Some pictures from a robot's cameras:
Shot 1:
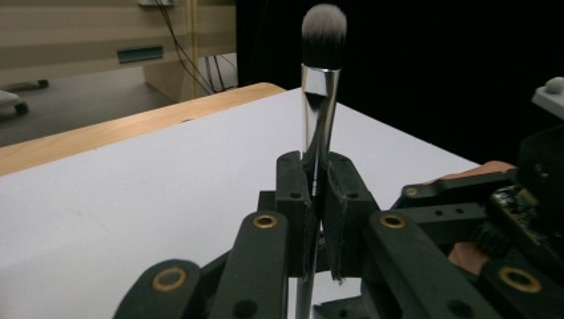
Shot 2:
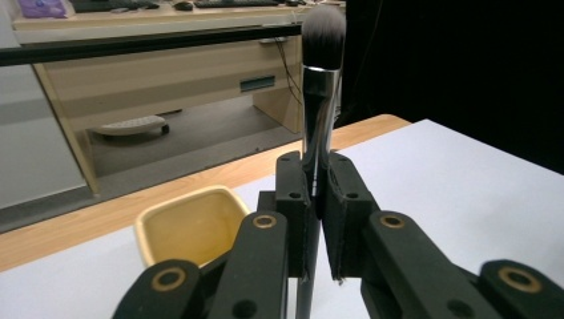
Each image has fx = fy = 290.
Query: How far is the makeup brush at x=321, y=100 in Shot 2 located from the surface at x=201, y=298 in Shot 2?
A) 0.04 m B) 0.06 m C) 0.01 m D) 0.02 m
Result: B)
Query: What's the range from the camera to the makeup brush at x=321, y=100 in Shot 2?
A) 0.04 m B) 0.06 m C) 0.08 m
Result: C)
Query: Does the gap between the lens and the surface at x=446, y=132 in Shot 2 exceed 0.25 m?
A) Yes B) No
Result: A)
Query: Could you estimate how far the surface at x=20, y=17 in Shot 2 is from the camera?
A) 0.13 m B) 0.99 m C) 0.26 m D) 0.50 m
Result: B)
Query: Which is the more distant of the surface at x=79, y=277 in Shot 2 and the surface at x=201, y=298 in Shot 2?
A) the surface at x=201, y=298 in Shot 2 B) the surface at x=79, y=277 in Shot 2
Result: B)
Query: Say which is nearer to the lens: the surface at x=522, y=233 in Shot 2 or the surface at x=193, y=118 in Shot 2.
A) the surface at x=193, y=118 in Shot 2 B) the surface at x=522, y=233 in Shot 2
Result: B)
